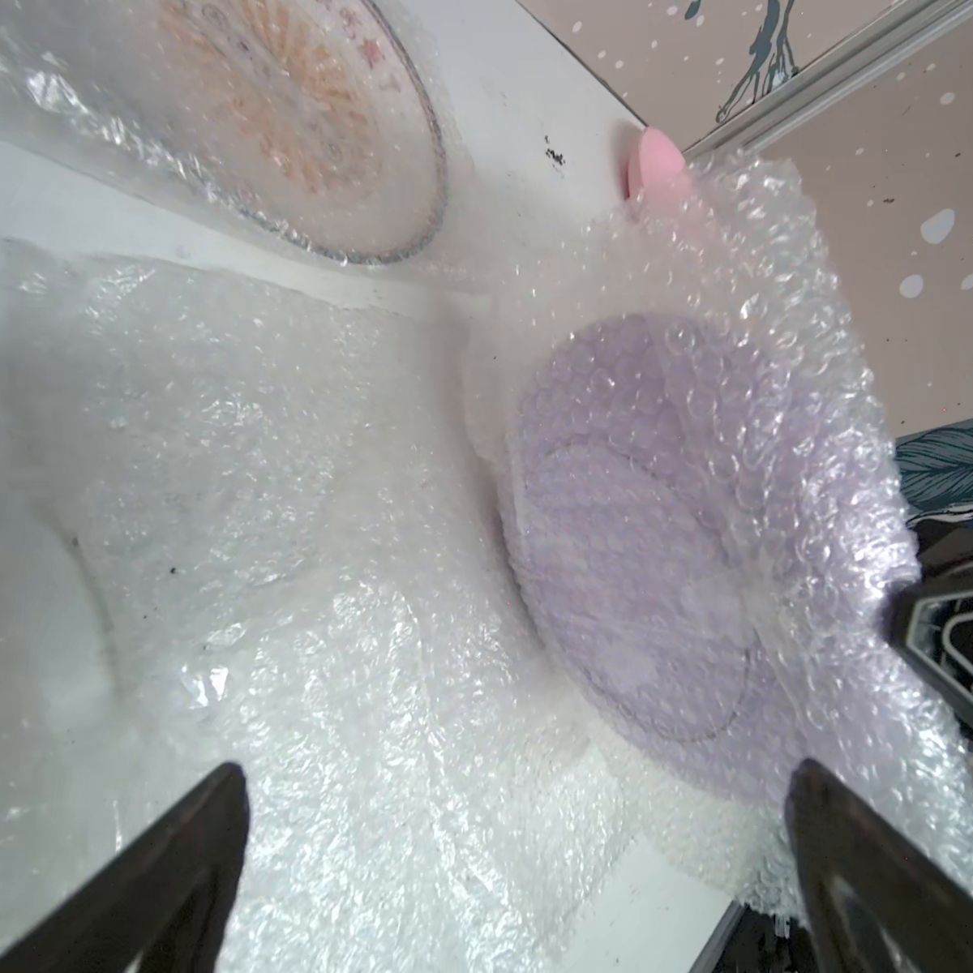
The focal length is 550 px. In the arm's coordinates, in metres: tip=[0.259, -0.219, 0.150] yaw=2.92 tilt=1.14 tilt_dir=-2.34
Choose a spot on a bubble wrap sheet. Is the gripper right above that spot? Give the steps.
Bubble wrap sheet: at (677, 423)
Going straight down, the gripper lands at: (207, 762)
Error right in the picture: about 0.075 m
Error up in the picture: about 0.096 m
Picture right, in the arm's axes = (cos(yaw), sin(yaw)) = (cos(2.92), sin(2.92)) = (-0.976, 0.220)
Picture up, in the arm's axes = (-sin(yaw), cos(yaw)) = (-0.220, -0.976)
Move = error right * picture right + error up * picture up = 0.075 * (-0.976, 0.220) + 0.096 * (-0.220, -0.976) = (-0.094, -0.077) m
Goal = tip + move = (0.259, -0.219) + (-0.094, -0.077) = (0.165, -0.296) m
Length of the move = sqrt((-0.094)^2 + (-0.077)^2) = 0.122 m
Lined up (within 0.02 m)? 0.122 >= 0.02, so no
